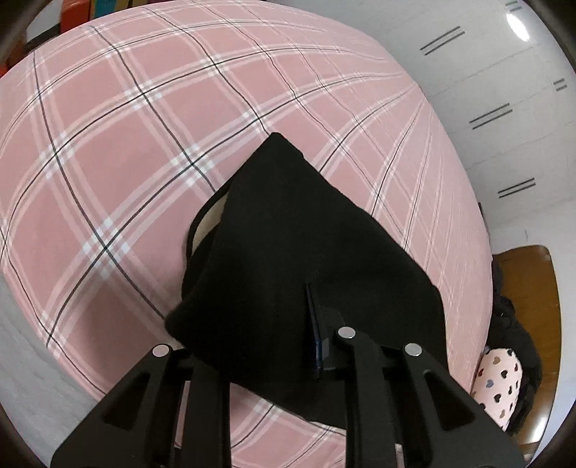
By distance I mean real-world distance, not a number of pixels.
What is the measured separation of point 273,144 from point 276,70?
13.2 centimetres

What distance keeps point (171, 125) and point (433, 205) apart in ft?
1.585

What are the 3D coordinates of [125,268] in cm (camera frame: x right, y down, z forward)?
(-9.8, 2.0, 10.7)

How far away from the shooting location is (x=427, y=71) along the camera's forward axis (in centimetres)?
118.9

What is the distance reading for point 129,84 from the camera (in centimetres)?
11.9

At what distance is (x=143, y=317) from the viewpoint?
0.106 m

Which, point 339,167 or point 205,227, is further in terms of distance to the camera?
point 339,167

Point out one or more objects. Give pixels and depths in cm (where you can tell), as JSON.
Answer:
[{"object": "white cabinet wall", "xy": [486, 72]}, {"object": "pink plaid bedspread", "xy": [126, 144], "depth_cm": 11.7}, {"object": "heart-print cushion", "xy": [500, 382]}, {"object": "pants", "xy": [288, 252]}]

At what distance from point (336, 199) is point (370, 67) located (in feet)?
1.773

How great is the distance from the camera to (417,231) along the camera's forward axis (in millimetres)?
315

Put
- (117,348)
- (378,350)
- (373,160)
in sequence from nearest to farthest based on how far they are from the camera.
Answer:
(378,350), (117,348), (373,160)

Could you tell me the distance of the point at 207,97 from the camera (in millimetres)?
161

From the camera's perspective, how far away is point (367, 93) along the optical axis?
1.169ft

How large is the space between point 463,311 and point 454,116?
181.0cm

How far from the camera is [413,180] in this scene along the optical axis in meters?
0.356

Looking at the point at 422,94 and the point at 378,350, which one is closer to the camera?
the point at 378,350

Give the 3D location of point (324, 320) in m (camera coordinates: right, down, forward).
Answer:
(0.016, 0.037, 0.089)

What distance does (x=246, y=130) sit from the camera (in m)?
0.176
